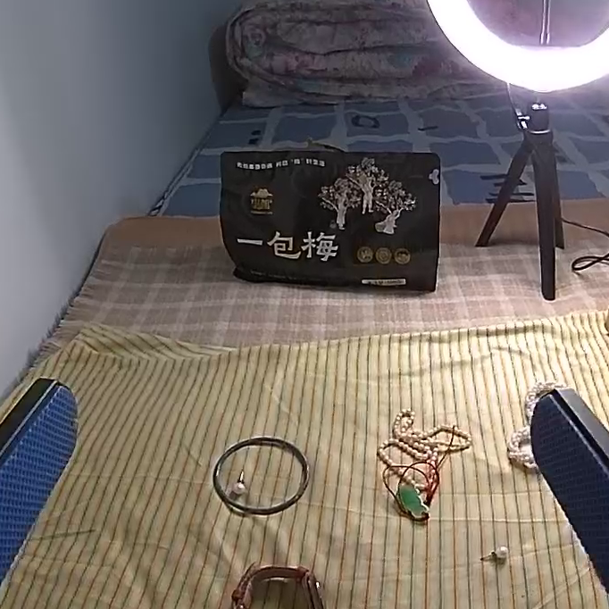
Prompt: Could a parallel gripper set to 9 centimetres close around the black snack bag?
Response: No

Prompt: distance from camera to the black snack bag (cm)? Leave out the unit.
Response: 58.7

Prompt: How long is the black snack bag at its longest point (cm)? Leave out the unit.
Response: 23.7

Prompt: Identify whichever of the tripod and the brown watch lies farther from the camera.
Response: tripod

